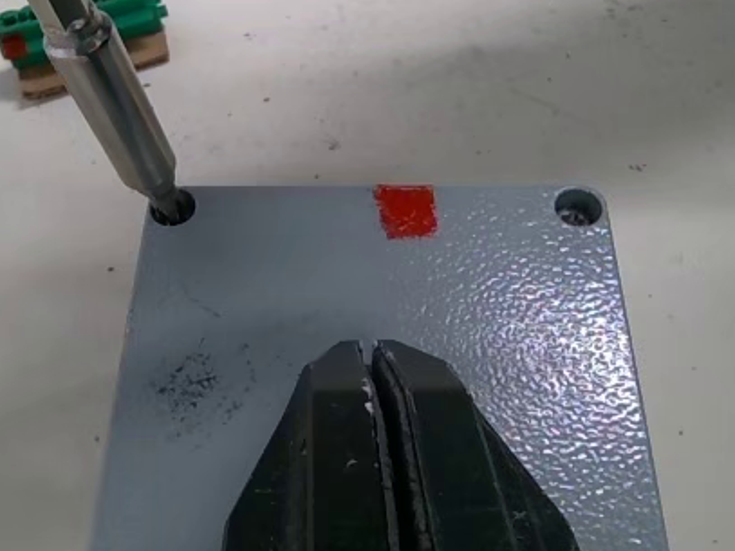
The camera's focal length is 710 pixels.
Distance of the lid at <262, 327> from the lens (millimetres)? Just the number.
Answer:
108
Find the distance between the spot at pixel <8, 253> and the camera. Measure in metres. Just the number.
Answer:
0.177
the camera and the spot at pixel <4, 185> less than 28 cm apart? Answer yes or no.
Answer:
yes
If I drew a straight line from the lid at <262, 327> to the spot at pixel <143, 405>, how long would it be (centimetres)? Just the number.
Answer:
2.1
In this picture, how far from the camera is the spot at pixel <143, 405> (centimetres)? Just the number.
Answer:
10.0
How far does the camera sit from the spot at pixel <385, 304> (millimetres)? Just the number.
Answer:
107
